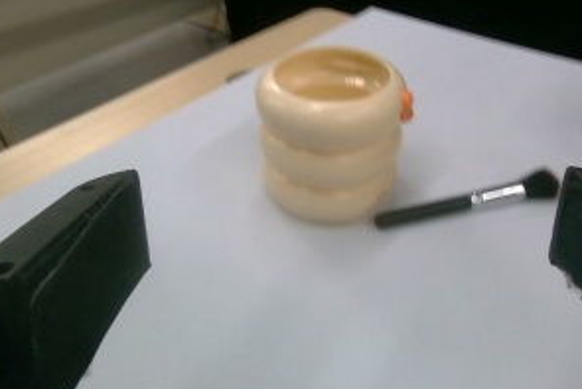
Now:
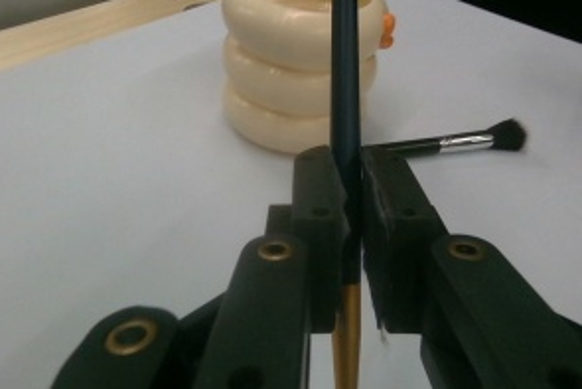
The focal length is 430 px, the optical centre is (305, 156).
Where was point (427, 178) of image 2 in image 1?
[461, 238]
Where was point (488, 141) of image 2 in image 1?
[520, 193]
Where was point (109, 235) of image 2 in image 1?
[173, 311]
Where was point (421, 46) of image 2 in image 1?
[450, 94]
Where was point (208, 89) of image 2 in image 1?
[251, 161]
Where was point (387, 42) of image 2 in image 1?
[408, 116]
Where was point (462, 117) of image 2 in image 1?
[493, 166]
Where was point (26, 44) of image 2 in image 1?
[95, 129]
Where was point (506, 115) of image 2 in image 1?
[537, 161]
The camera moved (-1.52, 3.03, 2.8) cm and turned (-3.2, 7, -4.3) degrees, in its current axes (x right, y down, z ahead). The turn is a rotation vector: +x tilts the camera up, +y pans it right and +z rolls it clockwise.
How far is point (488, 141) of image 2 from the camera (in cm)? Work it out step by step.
Same point in image 1: (520, 193)
Lens distortion: small
Corrected for the turn = (520, 193) rotated by (3.2, -7, 4.3) degrees = (455, 181)
Shift in y = 181 - 141 = 40 px
Pixels from centre = 181 - 156 = 25 px
Depth = (focal length * move down - pixels from centre * move ahead) / shift = (430 * 3.03 - 25 * 2.8) / 40 = (1302.9 - 70) / 40 = 1232.9 / 40 = 30.8 cm
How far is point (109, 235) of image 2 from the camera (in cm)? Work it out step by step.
Same point in image 1: (173, 311)
Lens distortion: small
Corrected for the turn = (173, 311) rotated by (3.2, -7, 4.3) degrees = (105, 279)
Shift in y = 279 - 235 = 44 px
Pixels from centre = 279 - 156 = 123 px
Depth = (focal length * move down - pixels from centre * move ahead) / shift = (430 * 3.03 - 123 * 2.8) / 44 = (1302.9 - 344.4) / 44 = 958.5 / 44 = 21.8 cm
